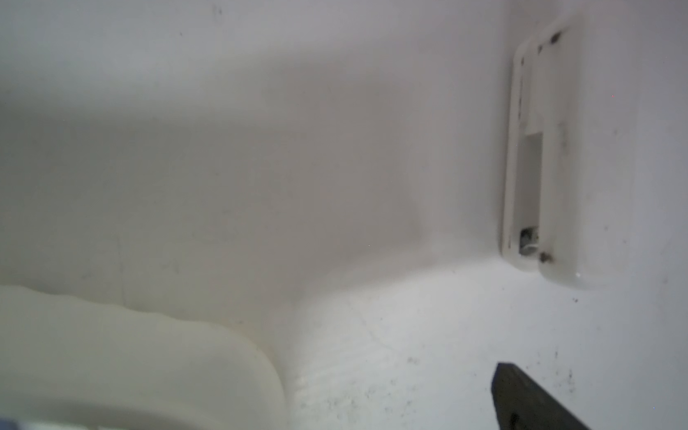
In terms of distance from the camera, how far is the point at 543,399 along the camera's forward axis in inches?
2.86

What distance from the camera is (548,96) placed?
11.2 cm

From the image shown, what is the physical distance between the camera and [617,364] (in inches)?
6.24

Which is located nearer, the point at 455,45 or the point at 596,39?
the point at 596,39

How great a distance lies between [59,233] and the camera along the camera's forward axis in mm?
107

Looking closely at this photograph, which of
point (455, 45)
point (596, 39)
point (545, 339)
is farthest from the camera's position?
point (545, 339)

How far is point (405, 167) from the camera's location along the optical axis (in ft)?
0.417

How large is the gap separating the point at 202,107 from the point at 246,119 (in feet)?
0.055

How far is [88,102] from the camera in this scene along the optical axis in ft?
0.342

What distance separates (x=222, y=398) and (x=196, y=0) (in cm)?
13.9

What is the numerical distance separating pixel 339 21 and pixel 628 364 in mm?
239

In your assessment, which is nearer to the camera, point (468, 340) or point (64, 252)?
point (64, 252)

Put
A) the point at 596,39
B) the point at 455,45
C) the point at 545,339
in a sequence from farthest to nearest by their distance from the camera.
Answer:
the point at 545,339 > the point at 455,45 > the point at 596,39

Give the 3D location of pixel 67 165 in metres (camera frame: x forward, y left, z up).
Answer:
(0.105, 0.102, 0.017)

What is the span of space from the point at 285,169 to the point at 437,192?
0.232ft

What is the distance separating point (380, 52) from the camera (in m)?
0.121

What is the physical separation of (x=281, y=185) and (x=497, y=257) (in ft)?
0.367

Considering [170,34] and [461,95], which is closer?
[170,34]

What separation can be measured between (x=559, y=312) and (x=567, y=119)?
101 millimetres

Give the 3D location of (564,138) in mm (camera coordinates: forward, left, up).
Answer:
(105, -85, 27)

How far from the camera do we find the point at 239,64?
0.367ft

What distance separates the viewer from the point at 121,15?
0.341ft

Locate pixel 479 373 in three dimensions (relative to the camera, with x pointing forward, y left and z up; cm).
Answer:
(14.4, -7.3, -7.9)
